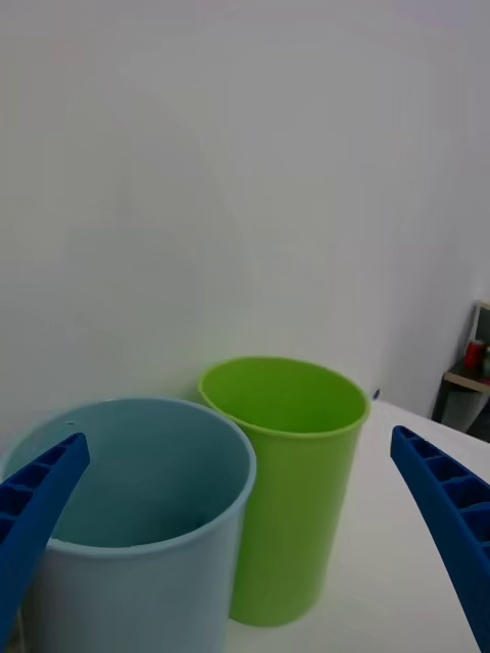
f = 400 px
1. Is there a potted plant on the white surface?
No, there isn't.
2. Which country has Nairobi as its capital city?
Nairobi is the capital of Kenya.
3. I need to know: is the lime green bin near (290, 481) nearer the camera than the spot at pixel (357, 492) is?
yes
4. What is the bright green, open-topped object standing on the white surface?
It is a round, tapered plastic bin.
5. Find the depth of the light blue bin near (134, 520).
Close to 35.8 cm.
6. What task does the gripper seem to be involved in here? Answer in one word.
Sorting
